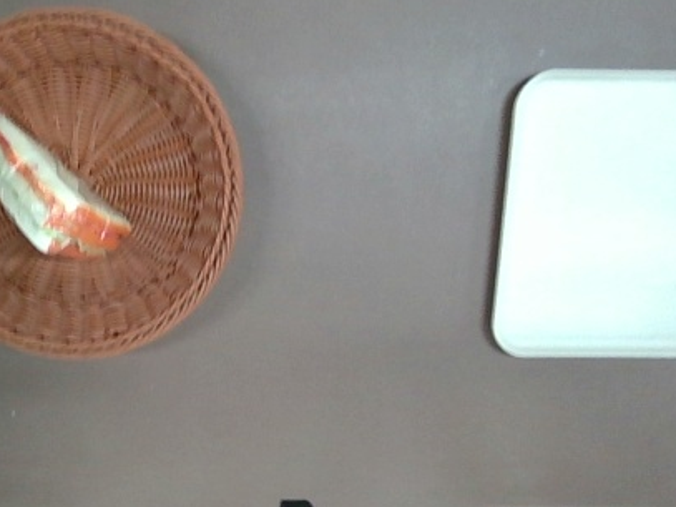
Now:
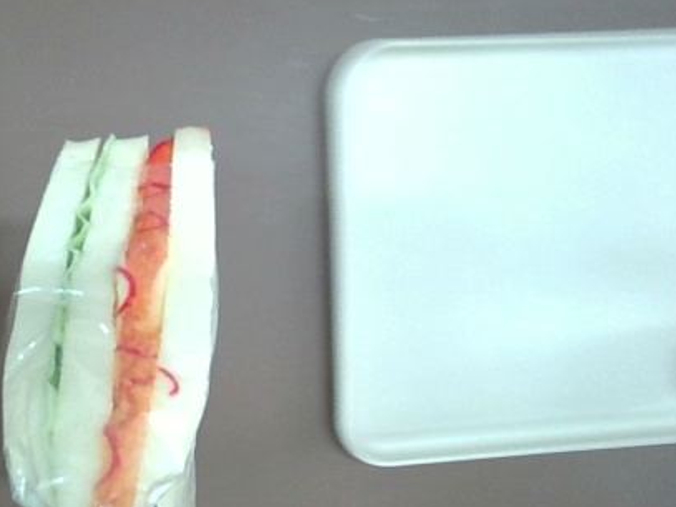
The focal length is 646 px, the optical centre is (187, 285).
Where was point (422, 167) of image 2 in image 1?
[570, 156]
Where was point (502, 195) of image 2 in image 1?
[623, 178]
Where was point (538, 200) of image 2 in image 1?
[648, 183]
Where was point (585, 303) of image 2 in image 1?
[673, 257]
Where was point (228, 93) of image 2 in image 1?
[445, 99]
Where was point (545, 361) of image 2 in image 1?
[639, 295]
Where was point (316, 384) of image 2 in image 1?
[479, 297]
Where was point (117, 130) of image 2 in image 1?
[370, 119]
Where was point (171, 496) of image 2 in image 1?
moved
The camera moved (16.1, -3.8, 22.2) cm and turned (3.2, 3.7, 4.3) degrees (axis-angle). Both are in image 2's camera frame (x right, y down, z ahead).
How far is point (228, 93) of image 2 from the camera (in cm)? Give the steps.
In image 1: (445, 99)
Lens distortion: small
Without the rotation = (445, 99) rotated by (-3.2, -3.7, -4.3) degrees = (382, 125)
Disparity in x = 382 − 228 = 154 px
Pixels from centre = 382 − 187 = 195 px
Depth = (focal length × move right − pixels from centre × move ahead) / disparity = (646 × 16.1 − 195 × 22.2) / 154 = (10400.6 − 4329) / 154 = 6071.6 / 154 = 39.4 cm
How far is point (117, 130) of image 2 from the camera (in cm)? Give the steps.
In image 1: (370, 119)
Lens distortion: small
Without the rotation = (370, 119) rotated by (-3.2, -3.7, -4.3) degrees = (312, 148)
Disparity in x = 312 − 117 = 195 px
Pixels from centre = 312 − 187 = 125 px
Depth = (focal length × move right − pixels from centre × move ahead) / disparity = (646 × 16.1 − 125 × 22.2) / 195 = (10400.6 − 2775) / 195 = 7625.6 / 195 = 39.1 cm
